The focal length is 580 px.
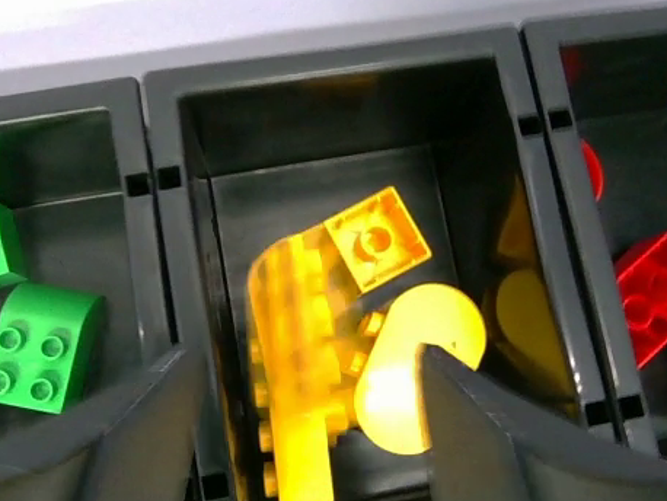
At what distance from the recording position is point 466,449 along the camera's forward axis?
0.104 metres

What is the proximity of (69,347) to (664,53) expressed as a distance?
0.242 m

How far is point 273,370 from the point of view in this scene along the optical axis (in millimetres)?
195

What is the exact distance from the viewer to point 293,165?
25.1 centimetres

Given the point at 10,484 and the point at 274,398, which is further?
the point at 274,398

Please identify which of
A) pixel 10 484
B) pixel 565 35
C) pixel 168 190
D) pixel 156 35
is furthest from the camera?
pixel 156 35

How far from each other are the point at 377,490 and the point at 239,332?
8.6 centimetres

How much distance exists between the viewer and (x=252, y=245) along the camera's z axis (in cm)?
24.3

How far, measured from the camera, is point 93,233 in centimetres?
23.8

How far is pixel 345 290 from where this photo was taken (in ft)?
0.747

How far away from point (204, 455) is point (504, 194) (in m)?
0.126

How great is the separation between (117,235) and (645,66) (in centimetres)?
21.6

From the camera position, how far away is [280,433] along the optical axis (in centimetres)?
19.0

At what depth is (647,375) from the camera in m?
0.246

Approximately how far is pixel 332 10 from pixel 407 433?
19.1 centimetres

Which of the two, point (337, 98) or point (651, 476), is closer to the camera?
point (651, 476)

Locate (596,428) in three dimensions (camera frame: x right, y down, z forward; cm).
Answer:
(7.7, 5.2, 16.8)

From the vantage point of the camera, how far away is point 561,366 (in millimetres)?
174

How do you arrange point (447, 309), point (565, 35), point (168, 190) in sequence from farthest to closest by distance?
point (447, 309) → point (565, 35) → point (168, 190)

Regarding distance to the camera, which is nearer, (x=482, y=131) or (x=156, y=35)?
(x=482, y=131)

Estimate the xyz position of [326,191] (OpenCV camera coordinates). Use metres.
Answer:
(-0.003, -0.025, 0.251)

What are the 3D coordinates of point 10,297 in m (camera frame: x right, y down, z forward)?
(-0.124, 0.018, 0.213)

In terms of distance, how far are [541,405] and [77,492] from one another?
0.156 meters
